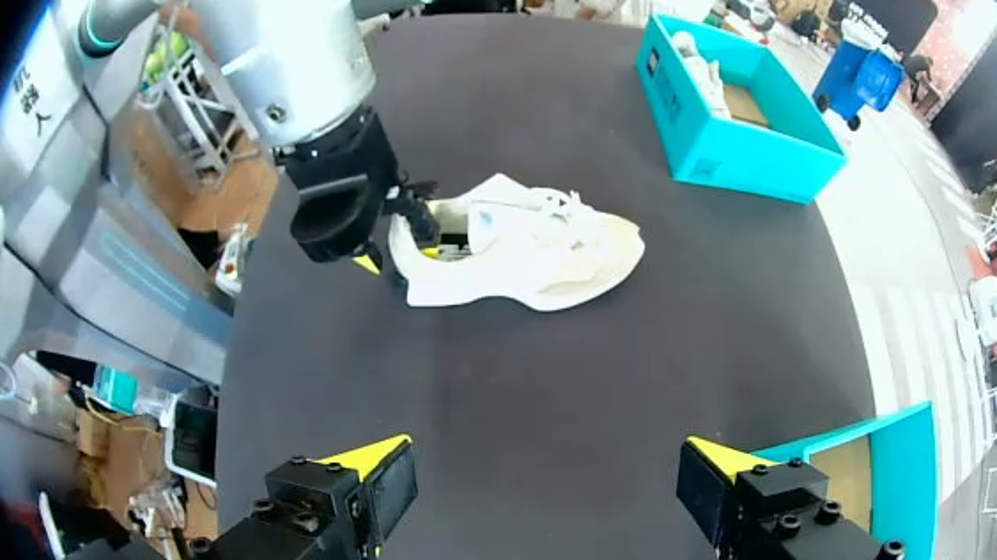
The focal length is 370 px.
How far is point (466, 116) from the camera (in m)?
0.55
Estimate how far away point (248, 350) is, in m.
0.37
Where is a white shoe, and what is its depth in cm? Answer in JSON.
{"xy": [542, 248], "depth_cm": 36.1}
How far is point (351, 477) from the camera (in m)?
0.07
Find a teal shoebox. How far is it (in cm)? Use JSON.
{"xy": [785, 160], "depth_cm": 46.8}
